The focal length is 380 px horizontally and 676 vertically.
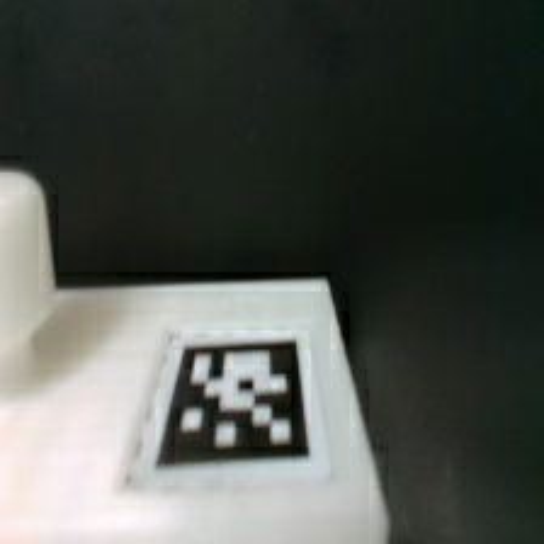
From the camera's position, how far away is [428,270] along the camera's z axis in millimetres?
91

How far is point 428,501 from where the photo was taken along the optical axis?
10.1cm

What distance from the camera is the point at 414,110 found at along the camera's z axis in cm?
8.4

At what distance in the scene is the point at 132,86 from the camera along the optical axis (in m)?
0.084

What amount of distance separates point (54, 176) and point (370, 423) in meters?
0.082

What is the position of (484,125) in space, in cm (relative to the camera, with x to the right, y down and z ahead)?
(4.6, -1.8, 8.5)

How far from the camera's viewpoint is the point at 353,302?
92mm

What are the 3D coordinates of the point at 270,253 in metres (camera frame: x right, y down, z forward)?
(-0.001, -0.002, 0.090)

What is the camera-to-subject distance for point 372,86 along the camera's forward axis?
0.084 meters

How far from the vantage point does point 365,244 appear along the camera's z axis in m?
0.090

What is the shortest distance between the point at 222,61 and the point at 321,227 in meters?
0.030

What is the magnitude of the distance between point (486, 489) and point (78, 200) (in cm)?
10.9

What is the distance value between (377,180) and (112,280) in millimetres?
64

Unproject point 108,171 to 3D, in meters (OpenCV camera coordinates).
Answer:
(-0.038, -0.012, 0.087)

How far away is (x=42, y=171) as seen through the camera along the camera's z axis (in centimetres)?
8.8

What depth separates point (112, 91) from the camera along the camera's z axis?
0.084m

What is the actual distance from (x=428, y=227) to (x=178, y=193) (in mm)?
58

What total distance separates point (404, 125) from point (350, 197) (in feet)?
0.048
